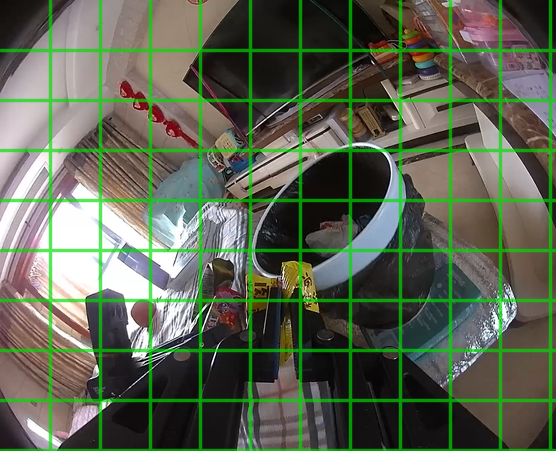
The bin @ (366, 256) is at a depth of 161 mm.
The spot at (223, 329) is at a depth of 205 mm.
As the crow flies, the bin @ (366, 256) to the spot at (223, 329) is 158 mm.
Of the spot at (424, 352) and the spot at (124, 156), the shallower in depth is the spot at (424, 352).
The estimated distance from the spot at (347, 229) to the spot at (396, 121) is 971 mm.
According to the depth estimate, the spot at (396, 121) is 879 mm from the camera.
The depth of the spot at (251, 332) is 77 mm.
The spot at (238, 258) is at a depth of 325 mm.
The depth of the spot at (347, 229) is 304 mm.
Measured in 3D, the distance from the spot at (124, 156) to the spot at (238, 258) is 2735 mm.
